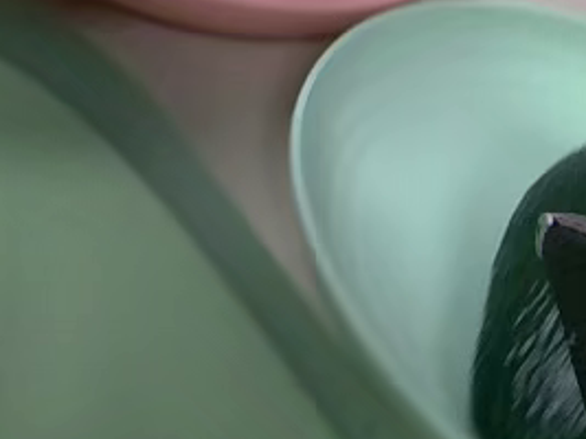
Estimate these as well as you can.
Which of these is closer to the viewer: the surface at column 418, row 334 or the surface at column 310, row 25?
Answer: It's the surface at column 418, row 334.
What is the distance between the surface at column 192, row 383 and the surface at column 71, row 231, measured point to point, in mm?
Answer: Around 45 mm, point to point.
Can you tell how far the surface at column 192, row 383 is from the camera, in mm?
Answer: It's roughly 173 mm from the lens.
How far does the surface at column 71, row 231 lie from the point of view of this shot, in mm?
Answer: I'd say 189 mm.
